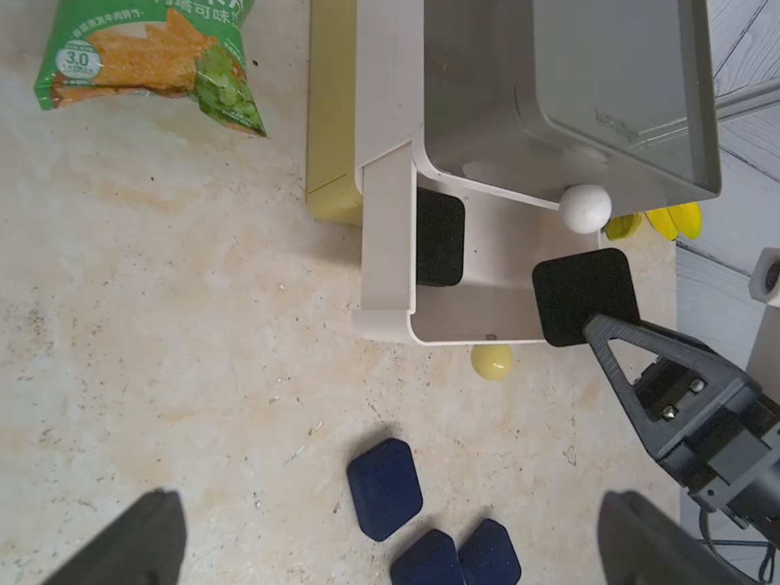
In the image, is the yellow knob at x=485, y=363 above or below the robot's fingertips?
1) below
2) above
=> 2) above
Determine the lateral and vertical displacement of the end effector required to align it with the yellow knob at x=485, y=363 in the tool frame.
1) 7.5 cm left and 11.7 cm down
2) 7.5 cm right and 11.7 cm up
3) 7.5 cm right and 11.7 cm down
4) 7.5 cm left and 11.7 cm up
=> 3) 7.5 cm right and 11.7 cm down
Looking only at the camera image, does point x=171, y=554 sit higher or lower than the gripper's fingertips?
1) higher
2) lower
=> 2) lower
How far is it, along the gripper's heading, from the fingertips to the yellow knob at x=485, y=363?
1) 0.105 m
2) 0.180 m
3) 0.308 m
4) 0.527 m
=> 2) 0.180 m
